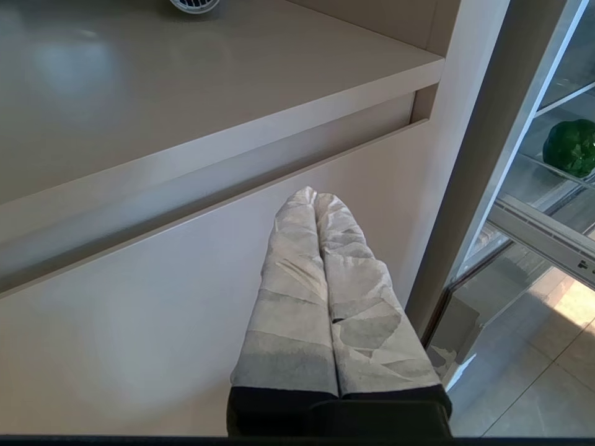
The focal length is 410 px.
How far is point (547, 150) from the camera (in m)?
0.620
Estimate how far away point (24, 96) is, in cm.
24.1
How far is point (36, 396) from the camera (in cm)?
25.7
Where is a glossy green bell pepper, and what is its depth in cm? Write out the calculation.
Location: (574, 147)
Opposite edges: (564, 171), (586, 120)
Apparent span = sqrt((586 - 564)^2 + (171 - 120)^2) = 56 px
Physical span ≈ 8.1 cm
Depth = focal length * physical span / apparent span = 410 * 8.1 / 56 = 59.3 cm
